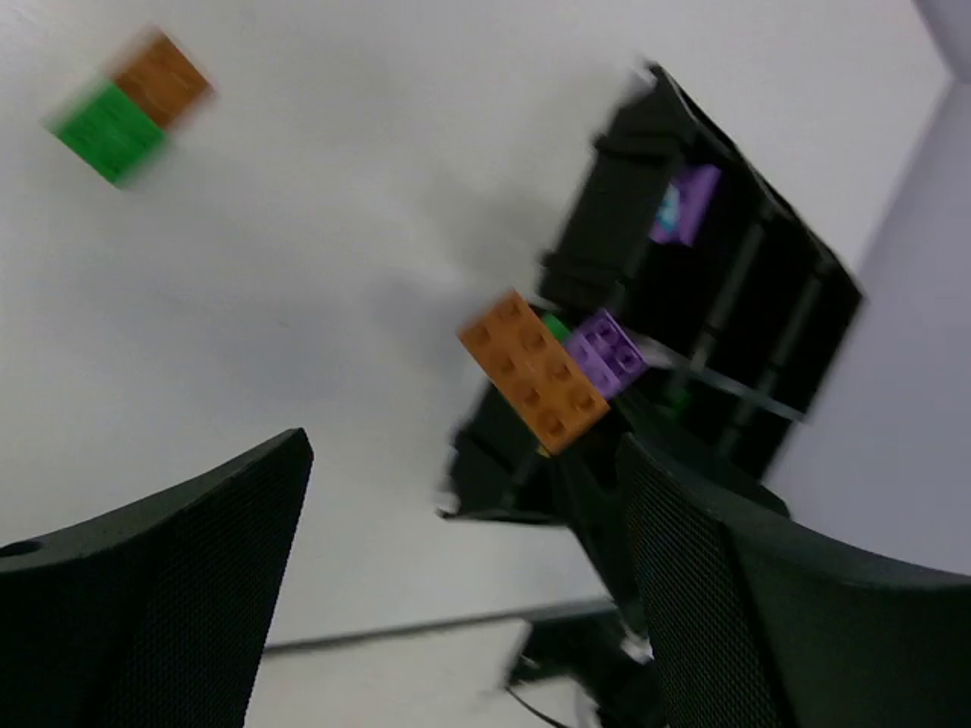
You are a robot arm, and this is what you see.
Input: Would the bottom green brick at column 109, row 132 have to shift left in the image to move horizontally toward the small purple lego at column 604, row 352?
Output: no
Input: Which half of the picture would contain the bottom green brick at column 109, row 132, right or left, after a flip that keeps the top and bottom edges where they are?
Output: right
Input: If detections are sorted by top-left-origin y in descending order, which comes first, the bottom green brick at column 109, row 132 or the small purple lego at column 604, row 352?
Output: the small purple lego
